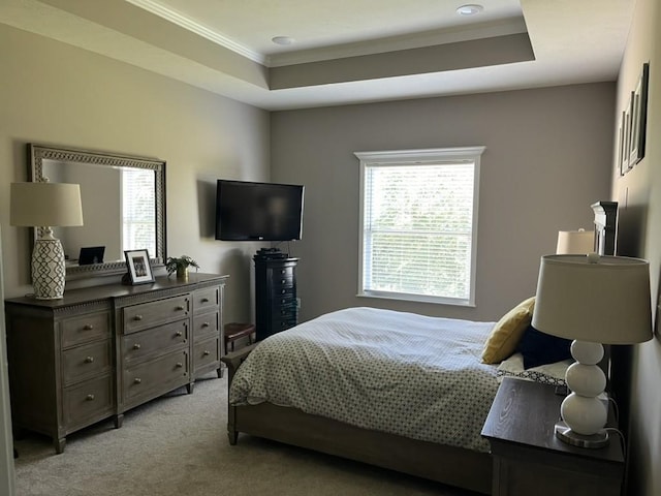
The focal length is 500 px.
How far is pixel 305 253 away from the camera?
580 centimetres

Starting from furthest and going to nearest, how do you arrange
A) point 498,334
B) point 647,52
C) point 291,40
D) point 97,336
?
point 291,40 → point 97,336 → point 498,334 → point 647,52

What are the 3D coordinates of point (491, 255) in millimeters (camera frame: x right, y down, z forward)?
(1578, 76, 4883)

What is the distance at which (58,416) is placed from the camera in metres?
3.08

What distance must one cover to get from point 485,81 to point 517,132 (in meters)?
0.64

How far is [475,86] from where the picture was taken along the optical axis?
180 inches

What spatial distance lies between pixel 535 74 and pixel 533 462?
3439 millimetres

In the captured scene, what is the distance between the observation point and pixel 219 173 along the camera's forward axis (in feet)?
16.7

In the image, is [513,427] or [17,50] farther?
[17,50]

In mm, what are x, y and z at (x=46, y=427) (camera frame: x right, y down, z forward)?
(-1771, 1120, 3105)

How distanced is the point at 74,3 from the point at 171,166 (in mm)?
1683

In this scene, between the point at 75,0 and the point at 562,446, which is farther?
the point at 75,0

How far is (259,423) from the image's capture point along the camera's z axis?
3150 mm

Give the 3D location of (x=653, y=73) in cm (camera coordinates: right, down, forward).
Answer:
(127, -69, 196)

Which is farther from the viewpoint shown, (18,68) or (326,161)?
(326,161)

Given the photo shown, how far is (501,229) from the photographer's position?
482 centimetres

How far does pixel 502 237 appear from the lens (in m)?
4.82

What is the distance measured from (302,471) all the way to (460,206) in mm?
3092

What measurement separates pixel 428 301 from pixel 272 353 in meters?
2.51

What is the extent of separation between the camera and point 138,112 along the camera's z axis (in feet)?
13.6

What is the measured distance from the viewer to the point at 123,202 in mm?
4035

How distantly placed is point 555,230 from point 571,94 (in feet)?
4.04

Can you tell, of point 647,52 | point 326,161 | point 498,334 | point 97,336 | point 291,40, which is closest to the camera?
point 647,52
